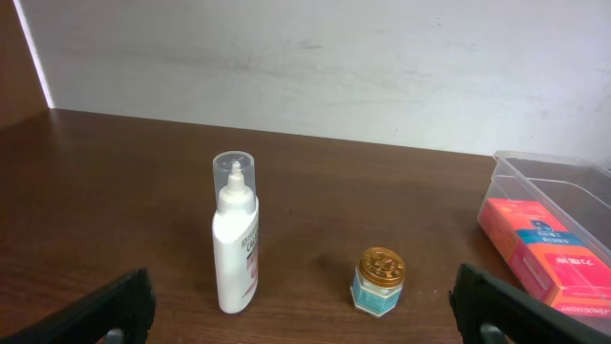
Prompt: Considering the small gold-lidded jar at column 376, row 287 and the white bottle at column 236, row 215, which is farther from the gripper's fingertip position?
Response: small gold-lidded jar

Prompt: Taking the white bottle at column 236, row 215 as the fixed target, in which direction, right or left, must the orange box at column 560, row 271 travel within the frame?
Response: left

Prompt: Express, in the camera's frame, the shift needed to bring the small gold-lidded jar at column 376, row 287 to the location of the container at column 546, row 256: left/right, up/down, forward/back. Give it in centimetres. Count right and up and forward as positive.
Response: 17.9, 1.4, 4.2

Prompt: To reach the white bottle at column 236, row 215 in this image, which way should the orange box at column 560, row 271 go vertically?
Response: up

